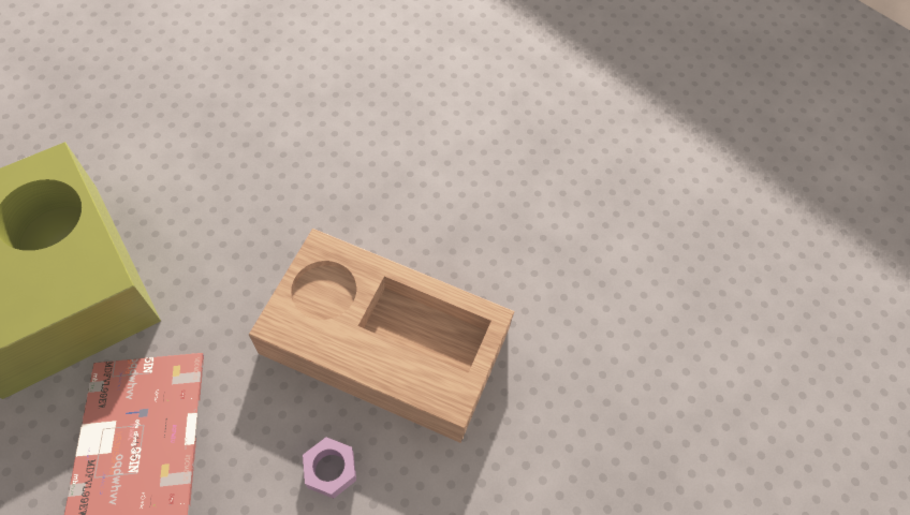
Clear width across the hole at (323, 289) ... 4 cm
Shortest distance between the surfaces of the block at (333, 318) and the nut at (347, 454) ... 3 cm
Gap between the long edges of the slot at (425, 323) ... 3 cm
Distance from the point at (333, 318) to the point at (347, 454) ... 7 cm
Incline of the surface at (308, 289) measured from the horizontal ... 0°
